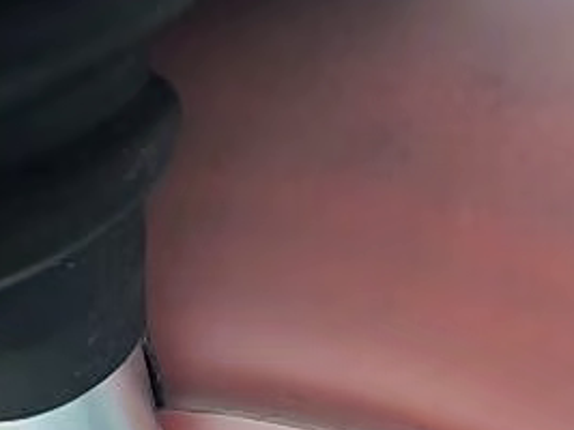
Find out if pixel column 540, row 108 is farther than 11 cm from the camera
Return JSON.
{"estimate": false}
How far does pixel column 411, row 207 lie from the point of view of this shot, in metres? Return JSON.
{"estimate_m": 0.083}
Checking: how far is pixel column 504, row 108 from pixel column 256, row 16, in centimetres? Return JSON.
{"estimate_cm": 3.2}
